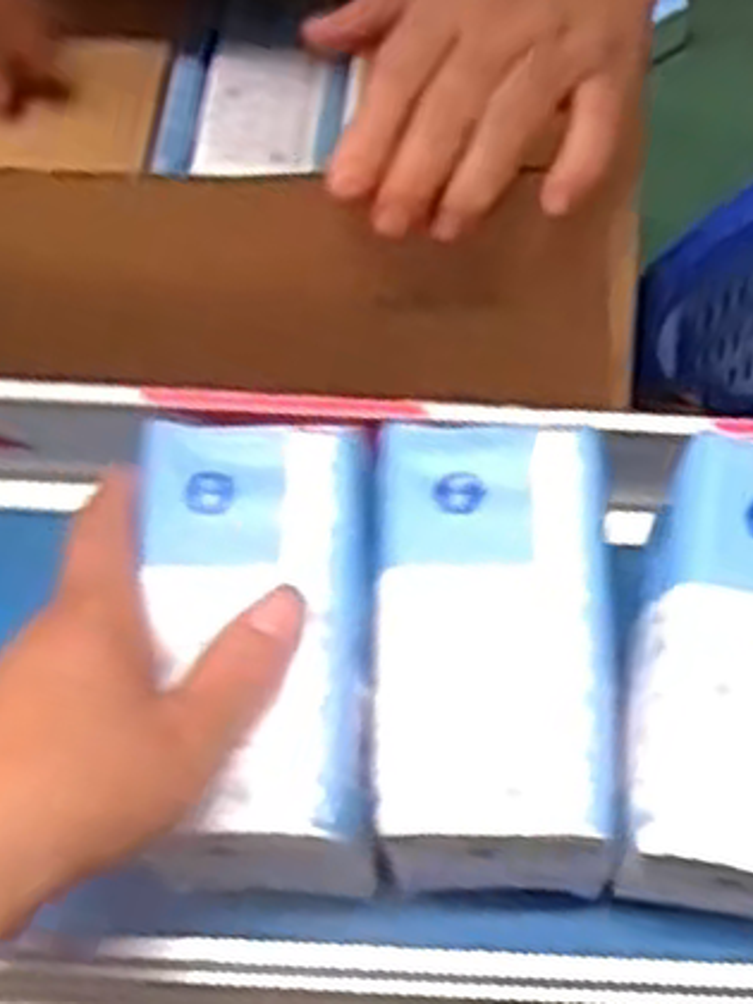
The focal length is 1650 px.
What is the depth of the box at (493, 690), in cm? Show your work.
Opposite edges: (496, 425), (496, 889)
Actual size ≈ 13.7 cm
Apparent size = 889 - 425 = 464 px
Distance = focal length * actual size / apparent size = 1650 * 13.7 / 464 = 48.7 cm
